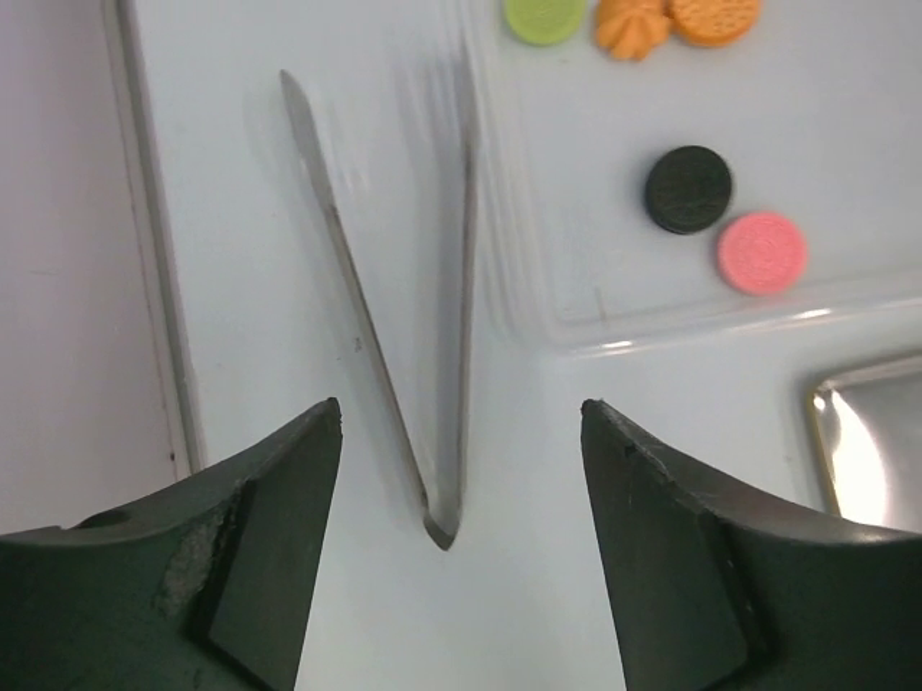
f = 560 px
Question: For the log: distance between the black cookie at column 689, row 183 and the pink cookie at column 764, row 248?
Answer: 0.052 meters

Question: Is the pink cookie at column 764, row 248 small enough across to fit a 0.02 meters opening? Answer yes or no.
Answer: No

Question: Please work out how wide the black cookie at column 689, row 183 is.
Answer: Looks like 0.044 meters.

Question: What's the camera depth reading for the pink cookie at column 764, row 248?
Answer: 0.292 meters or so.

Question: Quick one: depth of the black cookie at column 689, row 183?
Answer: Roughly 0.293 meters from the viewpoint.

